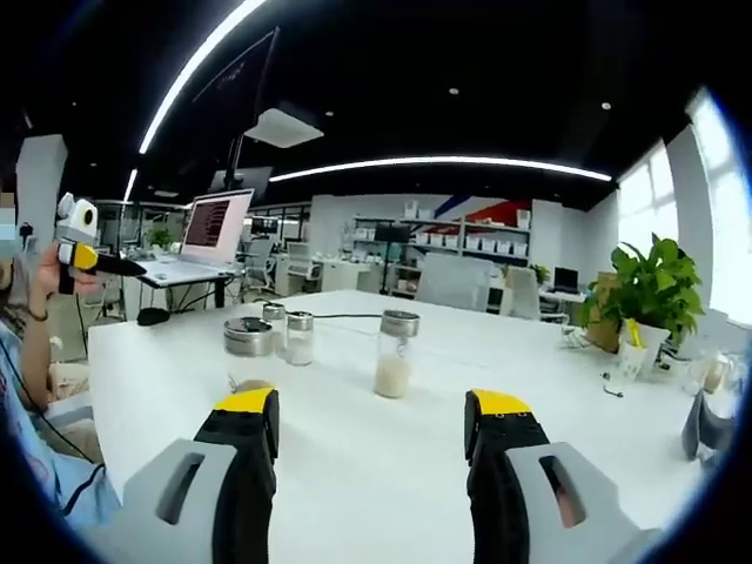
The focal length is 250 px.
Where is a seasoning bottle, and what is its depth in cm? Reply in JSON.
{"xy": [401, 326], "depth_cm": 32.7}
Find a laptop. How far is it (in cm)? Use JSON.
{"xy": [565, 279], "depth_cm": 244.6}
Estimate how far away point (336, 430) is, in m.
0.253
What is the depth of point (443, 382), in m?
0.397
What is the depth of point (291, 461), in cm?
19.0
